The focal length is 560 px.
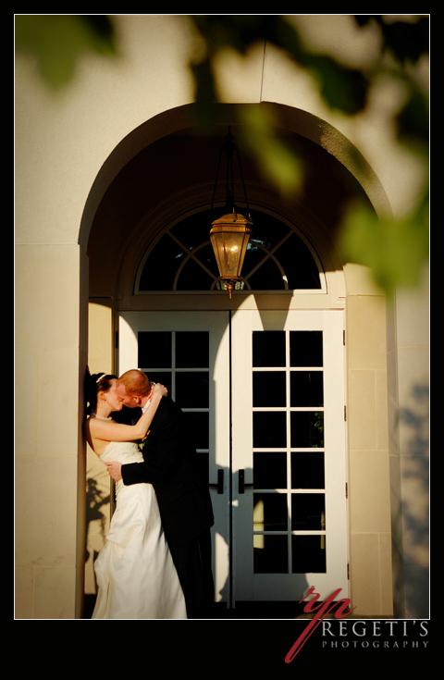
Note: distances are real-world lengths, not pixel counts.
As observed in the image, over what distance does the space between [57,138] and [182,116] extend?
2.49 ft

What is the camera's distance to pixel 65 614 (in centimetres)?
307

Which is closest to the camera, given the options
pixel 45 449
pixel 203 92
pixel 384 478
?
pixel 203 92

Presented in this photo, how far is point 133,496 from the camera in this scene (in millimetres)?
3605

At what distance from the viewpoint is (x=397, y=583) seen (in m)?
3.28

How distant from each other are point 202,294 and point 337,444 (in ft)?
6.30

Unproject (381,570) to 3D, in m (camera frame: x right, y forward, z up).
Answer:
(1.43, 4.98, -2.06)

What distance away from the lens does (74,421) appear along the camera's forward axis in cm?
315

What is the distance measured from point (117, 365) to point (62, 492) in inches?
90.1

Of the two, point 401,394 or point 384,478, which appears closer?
point 401,394

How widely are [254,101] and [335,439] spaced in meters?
3.22

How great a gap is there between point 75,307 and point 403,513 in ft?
7.28

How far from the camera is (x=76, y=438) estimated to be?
3.14 meters

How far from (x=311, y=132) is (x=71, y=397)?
7.06ft

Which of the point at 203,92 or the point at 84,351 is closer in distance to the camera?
the point at 203,92

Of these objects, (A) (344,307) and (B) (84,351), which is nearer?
(B) (84,351)

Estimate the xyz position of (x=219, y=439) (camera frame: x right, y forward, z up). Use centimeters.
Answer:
(-2, 529, -95)

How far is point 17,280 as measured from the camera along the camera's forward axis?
316 cm

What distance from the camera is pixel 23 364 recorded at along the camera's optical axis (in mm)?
3143

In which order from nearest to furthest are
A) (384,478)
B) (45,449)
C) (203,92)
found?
1. (203,92)
2. (45,449)
3. (384,478)

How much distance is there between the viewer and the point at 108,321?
525cm

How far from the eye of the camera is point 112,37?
150 cm

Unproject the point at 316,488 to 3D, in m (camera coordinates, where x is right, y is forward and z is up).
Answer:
(0.90, 5.26, -1.40)
